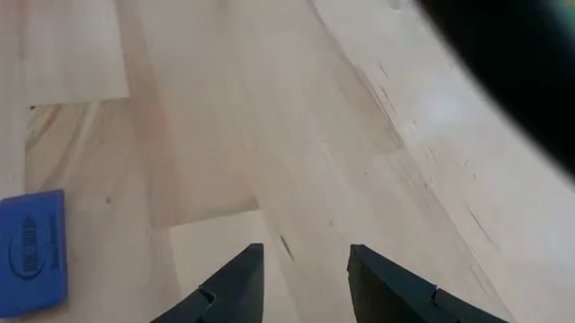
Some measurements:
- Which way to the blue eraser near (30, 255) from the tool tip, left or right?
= left
